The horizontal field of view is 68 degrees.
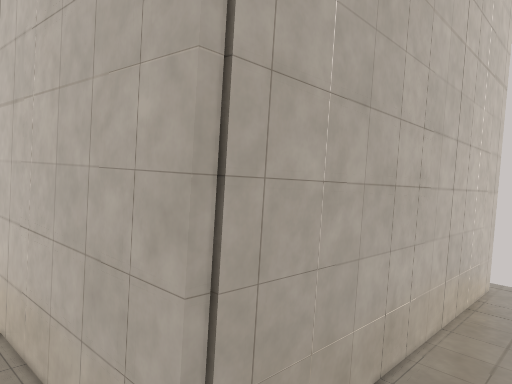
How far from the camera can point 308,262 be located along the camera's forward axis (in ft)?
4.086

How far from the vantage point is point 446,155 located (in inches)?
87.41

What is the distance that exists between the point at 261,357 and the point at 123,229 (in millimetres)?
552

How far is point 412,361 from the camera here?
6.383ft

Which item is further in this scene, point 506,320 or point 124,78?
point 506,320

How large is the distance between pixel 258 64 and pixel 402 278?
4.447ft

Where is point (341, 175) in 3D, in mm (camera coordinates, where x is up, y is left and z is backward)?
(59, -308, -1358)

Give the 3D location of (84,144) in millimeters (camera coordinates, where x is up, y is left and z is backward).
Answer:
(164, 591, -1300)

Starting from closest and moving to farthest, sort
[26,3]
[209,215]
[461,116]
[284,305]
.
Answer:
[209,215], [284,305], [26,3], [461,116]

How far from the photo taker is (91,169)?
1.260 m

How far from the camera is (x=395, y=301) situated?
1.817 meters

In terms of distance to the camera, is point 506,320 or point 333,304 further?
point 506,320

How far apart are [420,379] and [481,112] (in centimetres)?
195.0

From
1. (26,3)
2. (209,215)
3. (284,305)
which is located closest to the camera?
(209,215)

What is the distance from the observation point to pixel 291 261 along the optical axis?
1176mm

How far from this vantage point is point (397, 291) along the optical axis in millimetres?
1826

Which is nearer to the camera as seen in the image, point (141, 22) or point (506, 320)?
point (141, 22)

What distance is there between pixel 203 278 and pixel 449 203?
6.330ft

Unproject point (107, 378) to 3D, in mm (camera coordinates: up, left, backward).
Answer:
(-577, 460, -1167)

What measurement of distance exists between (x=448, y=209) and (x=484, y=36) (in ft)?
4.273

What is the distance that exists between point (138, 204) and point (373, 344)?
4.030ft

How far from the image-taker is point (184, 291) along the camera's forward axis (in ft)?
2.973

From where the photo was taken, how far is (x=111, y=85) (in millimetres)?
1171
